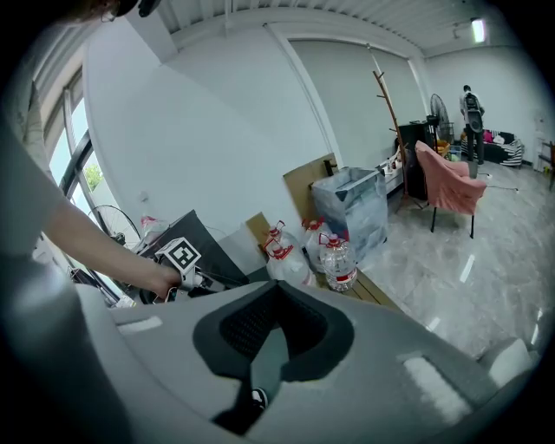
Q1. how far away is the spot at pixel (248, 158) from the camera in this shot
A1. 42.3 in

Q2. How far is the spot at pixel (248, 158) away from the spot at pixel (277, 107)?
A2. 21.2 in

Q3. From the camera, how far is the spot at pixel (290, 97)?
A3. 37.6 in

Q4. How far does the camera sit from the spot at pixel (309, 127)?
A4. 43.0 in

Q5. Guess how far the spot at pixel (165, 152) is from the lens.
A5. 34.1 in

